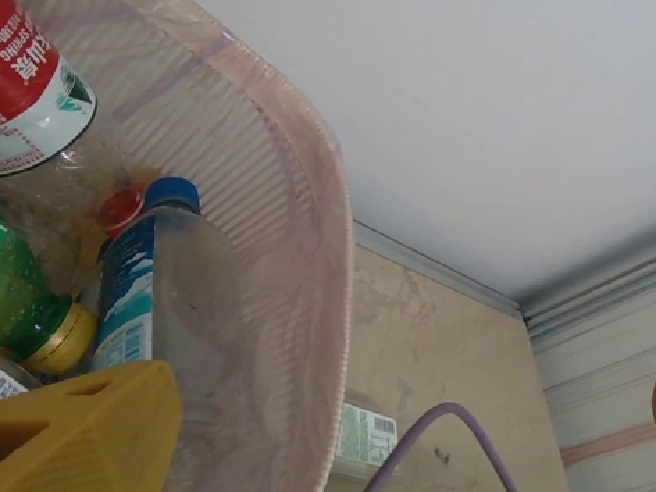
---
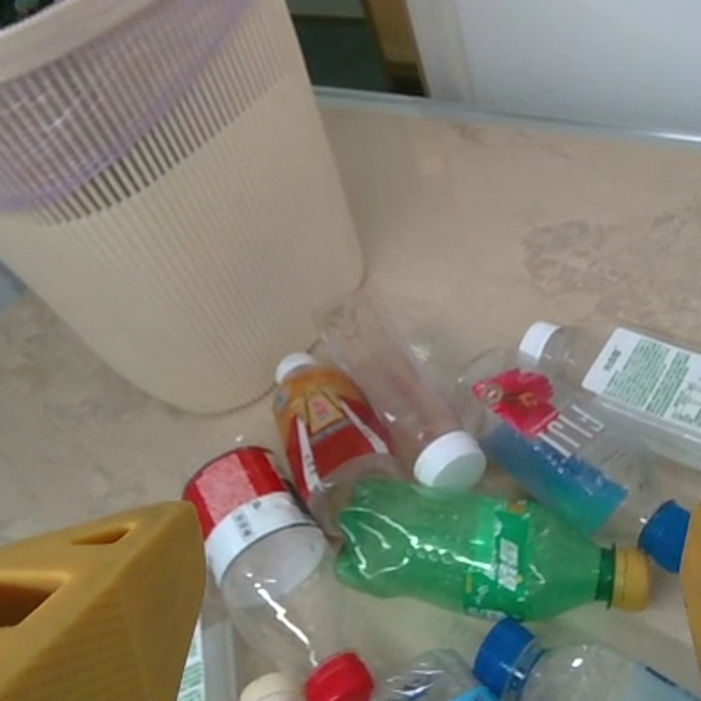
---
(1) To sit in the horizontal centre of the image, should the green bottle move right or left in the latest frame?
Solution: left
